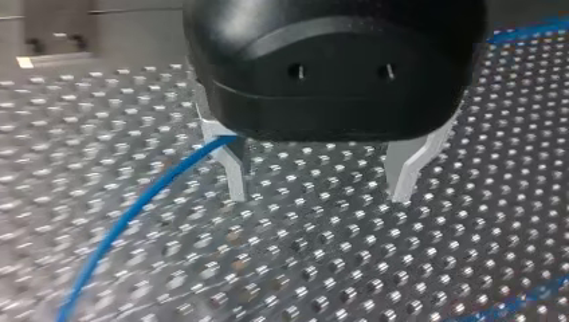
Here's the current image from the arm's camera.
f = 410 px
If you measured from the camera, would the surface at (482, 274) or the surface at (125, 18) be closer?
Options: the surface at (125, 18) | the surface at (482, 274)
the surface at (482, 274)
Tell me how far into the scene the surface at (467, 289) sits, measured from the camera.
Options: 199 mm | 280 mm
280 mm
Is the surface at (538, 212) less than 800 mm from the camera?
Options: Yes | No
Yes
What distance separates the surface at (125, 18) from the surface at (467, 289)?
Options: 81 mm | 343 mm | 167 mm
343 mm
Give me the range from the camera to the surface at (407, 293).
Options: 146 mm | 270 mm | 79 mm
270 mm
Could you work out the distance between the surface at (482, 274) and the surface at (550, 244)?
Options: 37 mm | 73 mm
73 mm
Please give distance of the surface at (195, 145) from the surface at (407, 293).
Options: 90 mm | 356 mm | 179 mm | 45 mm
179 mm
